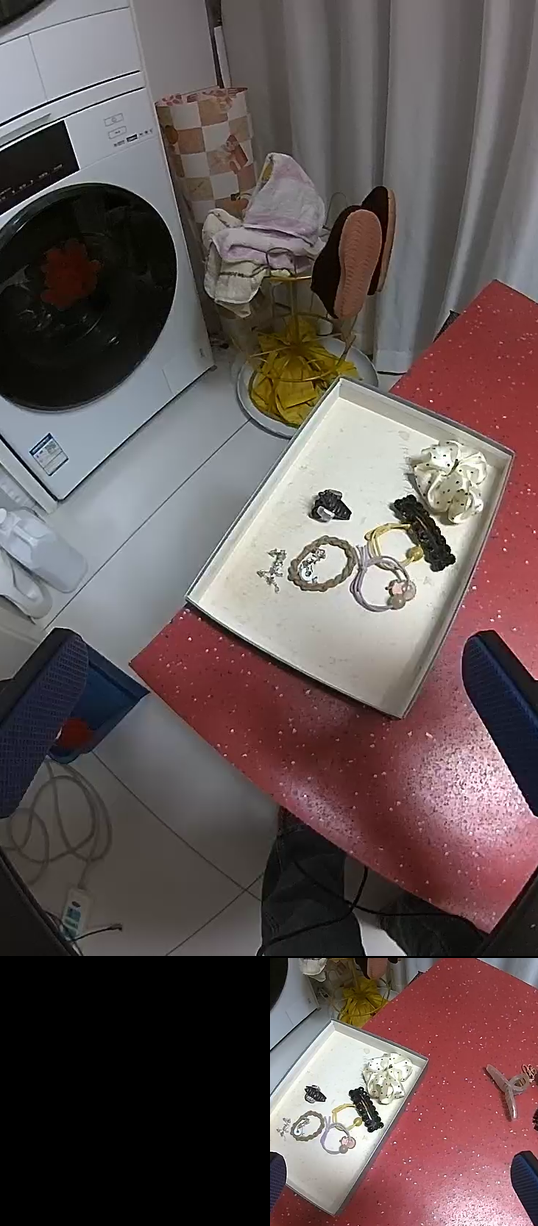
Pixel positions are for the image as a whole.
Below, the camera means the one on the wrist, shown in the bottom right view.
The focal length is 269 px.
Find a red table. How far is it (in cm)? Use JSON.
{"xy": [470, 1217], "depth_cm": 34.4}
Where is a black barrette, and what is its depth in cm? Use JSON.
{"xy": [367, 1115], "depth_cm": 42.2}
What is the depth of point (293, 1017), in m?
1.178
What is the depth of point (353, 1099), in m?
0.432
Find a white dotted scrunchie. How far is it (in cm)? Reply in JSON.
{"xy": [387, 1075], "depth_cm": 43.9}
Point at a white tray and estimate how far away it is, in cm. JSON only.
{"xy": [357, 1180], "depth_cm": 35.9}
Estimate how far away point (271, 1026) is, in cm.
108.4
